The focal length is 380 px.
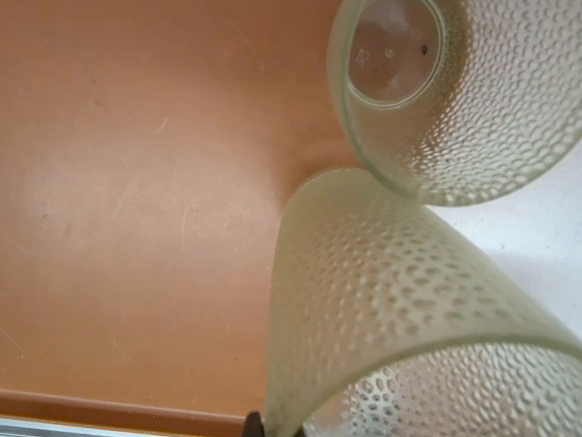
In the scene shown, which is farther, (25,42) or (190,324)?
(190,324)

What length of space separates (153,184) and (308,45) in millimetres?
97

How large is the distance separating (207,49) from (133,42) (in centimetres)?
3.2

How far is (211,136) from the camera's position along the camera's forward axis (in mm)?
181

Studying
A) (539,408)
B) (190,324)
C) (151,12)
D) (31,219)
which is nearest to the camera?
(539,408)

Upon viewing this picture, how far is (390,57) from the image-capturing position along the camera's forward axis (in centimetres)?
17.0

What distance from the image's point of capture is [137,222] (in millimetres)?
196

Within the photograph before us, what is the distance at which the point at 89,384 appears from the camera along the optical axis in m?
0.24

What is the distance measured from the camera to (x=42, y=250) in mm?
199

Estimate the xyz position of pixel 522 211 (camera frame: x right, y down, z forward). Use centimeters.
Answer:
(12.2, -0.3, 21.2)

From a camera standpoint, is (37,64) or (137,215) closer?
(37,64)

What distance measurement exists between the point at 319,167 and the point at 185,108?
70mm

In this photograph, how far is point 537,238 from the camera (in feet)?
0.72

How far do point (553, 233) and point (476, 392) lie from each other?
129mm

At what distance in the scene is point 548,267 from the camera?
22.8 cm

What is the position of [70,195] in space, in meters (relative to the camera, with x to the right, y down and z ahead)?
(-0.113, -0.011, 0.188)

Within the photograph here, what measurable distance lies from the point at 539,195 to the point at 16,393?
0.33 m

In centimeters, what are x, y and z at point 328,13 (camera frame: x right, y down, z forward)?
(1.5, -8.2, 16.4)

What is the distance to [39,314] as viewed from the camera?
0.21m

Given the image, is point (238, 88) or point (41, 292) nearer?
point (238, 88)

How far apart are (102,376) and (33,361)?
43 millimetres

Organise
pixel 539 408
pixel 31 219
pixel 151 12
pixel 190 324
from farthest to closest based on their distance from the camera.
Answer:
pixel 190 324 → pixel 31 219 → pixel 151 12 → pixel 539 408

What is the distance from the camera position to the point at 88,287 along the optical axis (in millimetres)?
210
